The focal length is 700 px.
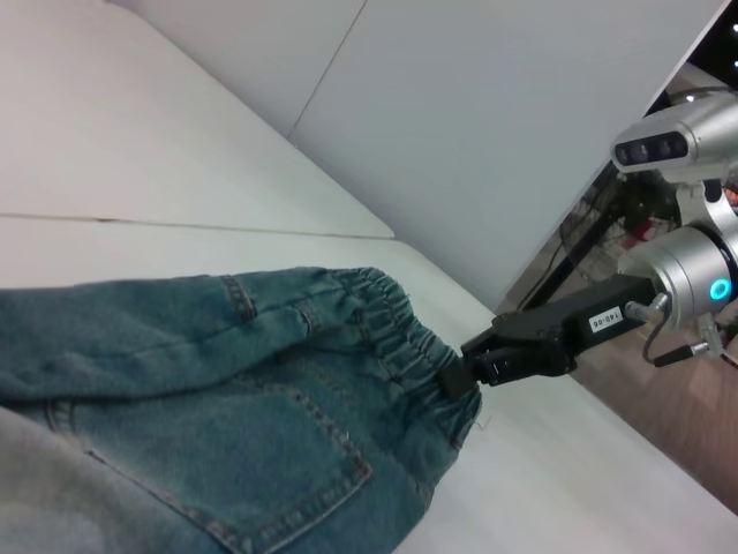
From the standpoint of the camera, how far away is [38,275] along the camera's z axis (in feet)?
1.27

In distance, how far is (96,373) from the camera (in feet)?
1.04

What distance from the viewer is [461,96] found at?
2.852 feet

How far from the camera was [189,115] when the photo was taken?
31.77 inches

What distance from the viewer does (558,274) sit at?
1.74 m

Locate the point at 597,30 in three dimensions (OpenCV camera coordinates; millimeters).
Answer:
(267, -283, 801)

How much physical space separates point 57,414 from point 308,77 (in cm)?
74.2

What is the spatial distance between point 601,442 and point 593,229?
110.5cm

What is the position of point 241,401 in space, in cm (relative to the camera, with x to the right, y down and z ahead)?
(-6.1, 6.1, 35.8)

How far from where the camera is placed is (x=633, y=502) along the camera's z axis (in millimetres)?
590

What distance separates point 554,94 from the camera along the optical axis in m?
0.83

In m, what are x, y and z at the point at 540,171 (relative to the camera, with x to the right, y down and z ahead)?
(0.214, -0.131, 0.845)

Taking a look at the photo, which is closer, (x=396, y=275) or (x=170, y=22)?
(x=396, y=275)

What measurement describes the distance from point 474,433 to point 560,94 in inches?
18.44

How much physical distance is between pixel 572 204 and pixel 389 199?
23.1 cm

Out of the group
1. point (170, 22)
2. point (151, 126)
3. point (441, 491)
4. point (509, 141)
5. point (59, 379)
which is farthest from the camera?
point (170, 22)

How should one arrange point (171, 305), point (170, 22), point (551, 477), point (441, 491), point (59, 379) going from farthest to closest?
1. point (170, 22)
2. point (551, 477)
3. point (441, 491)
4. point (171, 305)
5. point (59, 379)

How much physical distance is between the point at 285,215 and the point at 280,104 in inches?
13.02

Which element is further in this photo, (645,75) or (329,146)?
(329,146)

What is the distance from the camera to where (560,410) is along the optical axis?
68.0 centimetres

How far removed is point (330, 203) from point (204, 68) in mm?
350

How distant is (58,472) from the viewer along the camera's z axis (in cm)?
26.6

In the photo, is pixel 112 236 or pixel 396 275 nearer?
pixel 112 236
